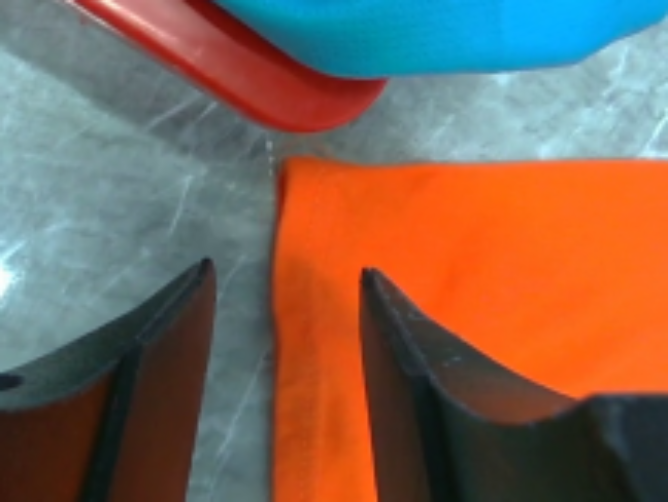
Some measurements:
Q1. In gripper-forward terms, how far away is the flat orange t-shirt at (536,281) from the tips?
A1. 0.046 m

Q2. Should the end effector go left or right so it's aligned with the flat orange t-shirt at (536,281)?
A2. right

